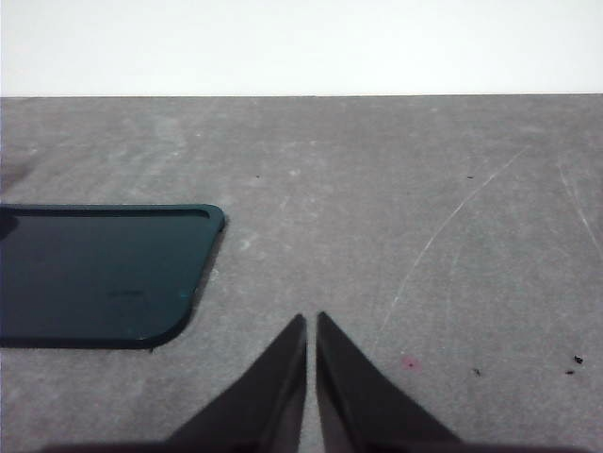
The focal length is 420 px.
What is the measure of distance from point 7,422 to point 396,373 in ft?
0.700

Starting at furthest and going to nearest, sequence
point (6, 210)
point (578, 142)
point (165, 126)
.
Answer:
1. point (165, 126)
2. point (578, 142)
3. point (6, 210)

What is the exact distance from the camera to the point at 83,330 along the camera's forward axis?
0.897 ft

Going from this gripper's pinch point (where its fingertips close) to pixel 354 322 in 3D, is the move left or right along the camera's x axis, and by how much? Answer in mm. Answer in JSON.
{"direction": "right", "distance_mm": 29}

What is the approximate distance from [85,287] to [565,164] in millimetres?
478

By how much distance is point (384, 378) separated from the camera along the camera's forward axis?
0.085 meters

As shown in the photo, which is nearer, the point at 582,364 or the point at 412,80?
the point at 582,364

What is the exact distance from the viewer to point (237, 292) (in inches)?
12.06

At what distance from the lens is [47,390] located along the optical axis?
9.52 inches

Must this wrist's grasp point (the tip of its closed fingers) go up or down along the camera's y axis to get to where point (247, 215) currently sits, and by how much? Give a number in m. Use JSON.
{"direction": "up", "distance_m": 0.038}

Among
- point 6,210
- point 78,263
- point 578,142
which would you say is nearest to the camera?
point 78,263

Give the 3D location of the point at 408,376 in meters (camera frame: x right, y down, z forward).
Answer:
(0.057, 0.087, 0.245)

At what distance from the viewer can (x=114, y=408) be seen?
0.232 meters

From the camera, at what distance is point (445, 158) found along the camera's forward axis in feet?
1.582

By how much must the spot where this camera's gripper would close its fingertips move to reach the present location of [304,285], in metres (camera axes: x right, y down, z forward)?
(-0.004, 0.015, 0.187)

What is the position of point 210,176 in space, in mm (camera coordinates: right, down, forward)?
(-106, -52, 456)

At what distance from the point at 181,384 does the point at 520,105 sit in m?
0.603

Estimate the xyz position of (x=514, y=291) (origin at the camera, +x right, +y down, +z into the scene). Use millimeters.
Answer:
(145, 46, 301)

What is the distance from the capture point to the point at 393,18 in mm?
611

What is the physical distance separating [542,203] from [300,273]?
0.243 metres

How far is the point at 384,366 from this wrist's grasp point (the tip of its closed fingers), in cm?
14.4

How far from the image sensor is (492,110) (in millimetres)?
609

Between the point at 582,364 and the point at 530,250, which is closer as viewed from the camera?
the point at 582,364

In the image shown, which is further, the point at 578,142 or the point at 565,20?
the point at 565,20

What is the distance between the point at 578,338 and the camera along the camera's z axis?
0.264m

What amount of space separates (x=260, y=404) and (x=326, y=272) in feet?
0.811

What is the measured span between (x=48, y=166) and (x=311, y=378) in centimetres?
41.4
